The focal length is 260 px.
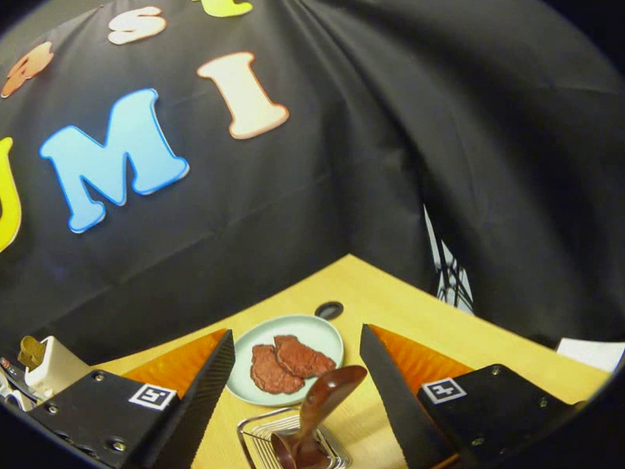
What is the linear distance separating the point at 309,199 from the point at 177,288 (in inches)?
17.10

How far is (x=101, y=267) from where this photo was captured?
1.511 feet

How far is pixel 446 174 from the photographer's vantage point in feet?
1.868

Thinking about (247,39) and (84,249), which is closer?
(84,249)

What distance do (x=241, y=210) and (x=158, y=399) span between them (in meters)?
0.580

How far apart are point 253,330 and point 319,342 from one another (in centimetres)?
13.0

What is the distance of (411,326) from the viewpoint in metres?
0.344

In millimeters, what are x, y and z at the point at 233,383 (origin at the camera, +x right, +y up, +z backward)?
(-115, -261, -312)

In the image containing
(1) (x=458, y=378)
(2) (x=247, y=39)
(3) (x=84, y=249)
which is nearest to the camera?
(1) (x=458, y=378)

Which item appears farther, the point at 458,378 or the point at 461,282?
the point at 461,282

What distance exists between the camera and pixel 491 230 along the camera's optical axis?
528 millimetres

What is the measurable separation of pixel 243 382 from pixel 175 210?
1.482 ft

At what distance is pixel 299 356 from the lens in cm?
33.4

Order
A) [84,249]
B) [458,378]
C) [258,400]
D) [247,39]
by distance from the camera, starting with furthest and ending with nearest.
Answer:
[247,39]
[84,249]
[258,400]
[458,378]

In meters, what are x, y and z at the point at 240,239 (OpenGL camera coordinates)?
(-0.179, -0.014, -0.615)

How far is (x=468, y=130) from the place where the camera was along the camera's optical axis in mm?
480

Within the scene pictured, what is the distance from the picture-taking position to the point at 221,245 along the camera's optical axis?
59.9 cm

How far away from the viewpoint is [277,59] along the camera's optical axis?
583mm

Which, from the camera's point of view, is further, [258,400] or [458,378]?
[258,400]

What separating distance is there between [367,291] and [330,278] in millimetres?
112

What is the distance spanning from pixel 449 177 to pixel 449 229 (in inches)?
6.82

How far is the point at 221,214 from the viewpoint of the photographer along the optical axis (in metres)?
0.589

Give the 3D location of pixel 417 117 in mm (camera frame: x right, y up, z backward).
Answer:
(280, 341, -557)
